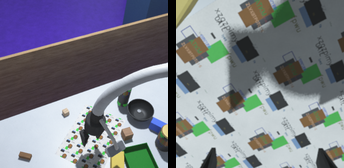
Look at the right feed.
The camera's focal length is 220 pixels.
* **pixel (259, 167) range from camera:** 21.2 cm
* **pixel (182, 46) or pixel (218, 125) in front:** pixel (182, 46)
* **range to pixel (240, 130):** 18.8 cm
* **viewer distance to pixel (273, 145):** 20.0 cm
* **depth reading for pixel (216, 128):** 18.4 cm
